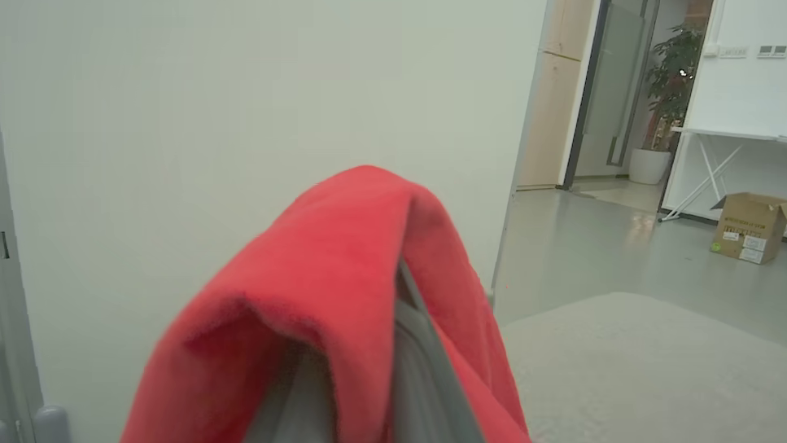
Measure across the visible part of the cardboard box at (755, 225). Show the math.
Real size ~ 37.5 cm
Edges: (750, 261), (760, 194)
Apparent size = sqrt((760 - 750)**2 + (261 - 194)**2) = 68 px
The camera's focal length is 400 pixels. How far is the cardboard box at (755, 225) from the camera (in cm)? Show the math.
Depth = focal length * real size / apparent size = 400 * 37.5 / 68 = 220.6 cm
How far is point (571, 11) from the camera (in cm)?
340.5
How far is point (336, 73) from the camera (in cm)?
66.6
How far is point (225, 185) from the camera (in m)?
0.621
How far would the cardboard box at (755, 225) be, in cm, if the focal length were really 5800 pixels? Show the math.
Depth = focal length * real size / apparent size = 5800 * 37.5 / 68 = 3198.5 cm
